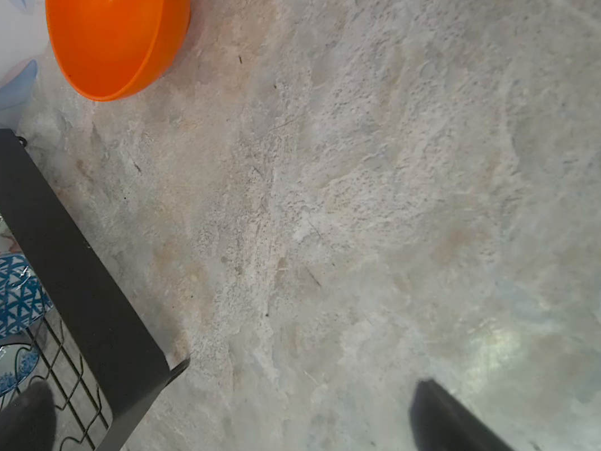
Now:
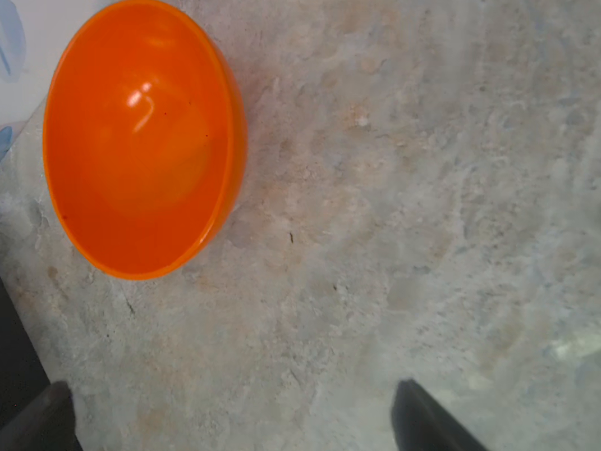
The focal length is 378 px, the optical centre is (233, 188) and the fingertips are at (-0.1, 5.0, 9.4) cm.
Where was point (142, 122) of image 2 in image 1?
out of view
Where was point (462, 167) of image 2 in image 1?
out of view
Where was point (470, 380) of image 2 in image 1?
[375, 118]
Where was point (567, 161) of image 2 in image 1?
out of view
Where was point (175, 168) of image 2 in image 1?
[144, 27]
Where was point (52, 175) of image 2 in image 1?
[56, 45]
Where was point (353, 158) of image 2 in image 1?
out of view
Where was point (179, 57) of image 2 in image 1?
out of view
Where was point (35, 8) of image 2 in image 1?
out of view
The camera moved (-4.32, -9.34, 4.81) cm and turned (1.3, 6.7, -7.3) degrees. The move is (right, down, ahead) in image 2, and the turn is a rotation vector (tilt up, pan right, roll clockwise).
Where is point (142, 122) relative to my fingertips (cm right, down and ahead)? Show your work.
In image 1: out of view, so can't triangulate
Depth ≈ 19.5 cm
Right of the camera ≈ -4.7 cm
Down from the camera ≈ -3.2 cm
From the fingertips = (right, down, depth) - fingertips = (-4.7, -3.2, 19.5) - (-0.1, 5.0, 9.4) = (-4.6, -8.2, 10.1) cm
Between the fingers? no
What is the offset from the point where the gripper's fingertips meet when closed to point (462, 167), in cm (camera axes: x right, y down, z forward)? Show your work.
In image 1: out of view, so can't triangulate
Depth ≈ 15.1 cm
Right of the camera = (x - centre x) * depth / focal length = (462 - 233) * 15.1 / 378 = 9.1 cm
Down from the camera = (y - centre y) * depth / focal length = (167 - 188) * 15.1 / 378 = -0.8 cm
From the fingertips = (right, down, depth) - fingertips = (9.1, -0.8, 15.1) - (-0.1, 5.0, 9.4) = (9.2, -5.8, 5.7) cm
Between the fingers? no
